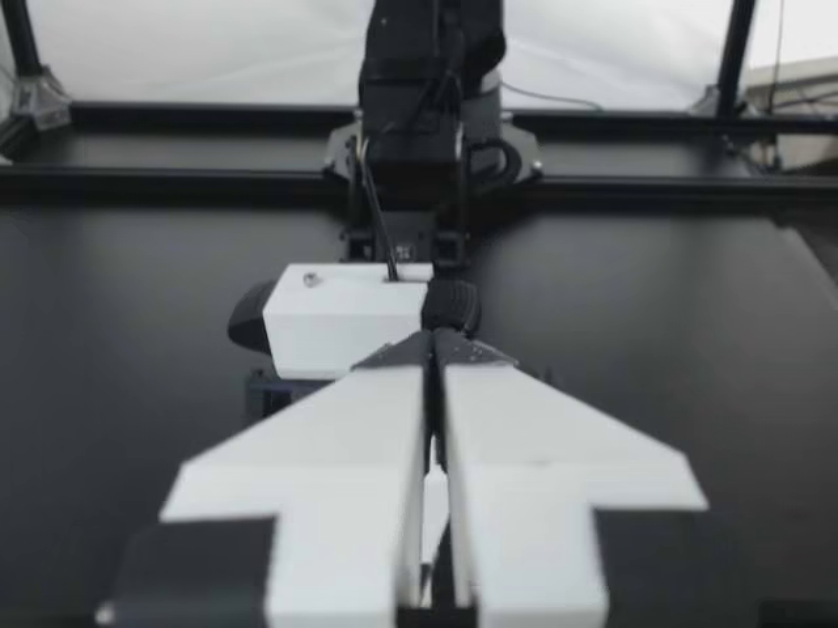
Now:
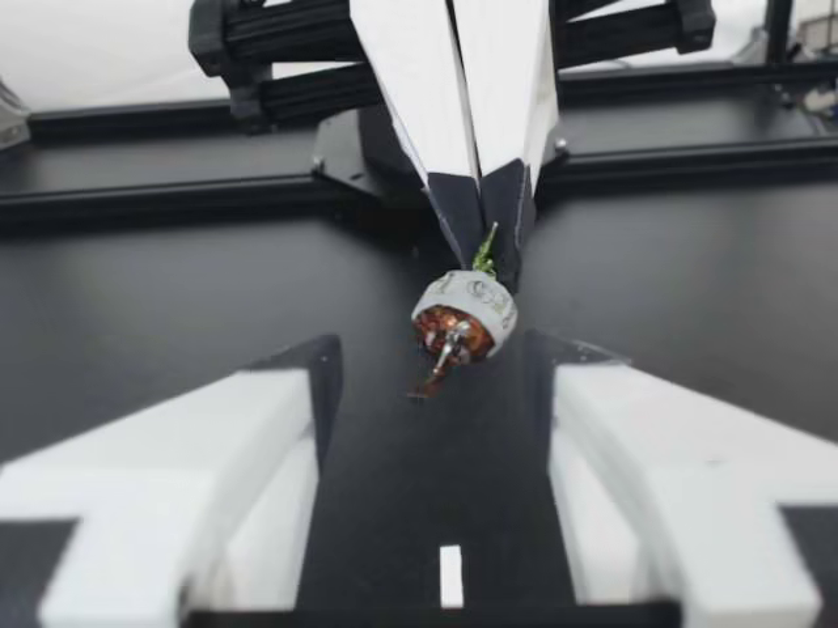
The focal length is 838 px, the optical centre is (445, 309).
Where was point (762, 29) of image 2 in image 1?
[715, 87]
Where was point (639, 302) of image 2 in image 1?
[589, 295]
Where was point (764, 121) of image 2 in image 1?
[712, 165]
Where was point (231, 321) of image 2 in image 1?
[248, 282]
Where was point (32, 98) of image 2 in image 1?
[75, 88]
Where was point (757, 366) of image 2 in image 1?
[677, 348]
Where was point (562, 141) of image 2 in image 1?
[538, 163]
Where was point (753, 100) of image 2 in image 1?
[704, 147]
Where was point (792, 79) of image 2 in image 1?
[738, 131]
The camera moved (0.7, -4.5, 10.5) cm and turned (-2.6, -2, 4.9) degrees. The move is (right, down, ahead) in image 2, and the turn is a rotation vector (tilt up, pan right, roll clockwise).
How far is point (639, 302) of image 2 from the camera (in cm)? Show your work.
Match in image 1: (589, 295)
Lens distortion: small
With the camera's turn undone = (589, 295) rotated by (2.6, 2, -4.9) degrees = (616, 243)
Disparity in y = 243 - 302 = -59 px
Pixels from centre = 243 - 309 = -66 px
Depth = (focal length * move down - pixels from centre * move ahead) / disparity = (838 * (-4.5) - (-66) * 10.5) / (-59) = (-3771 - (-693)) / (-59) = -3078 / (-59) = 52.2 cm
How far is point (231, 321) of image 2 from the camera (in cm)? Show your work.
Match in image 1: (248, 282)
Lens distortion: small
With the camera's turn undone = (248, 282) rotated by (2.6, 2, -4.9) degrees = (275, 260)
Disparity in y = 260 - 321 = -61 px
Pixels from centre = 260 - 309 = -49 px
Depth = (focal length * move down - pixels from centre * move ahead) / disparity = (838 * (-4.5) - (-49) * 10.5) / (-61) = (-3771 - (-514.5)) / (-61) = -3256.5 / (-61) = 53.4 cm
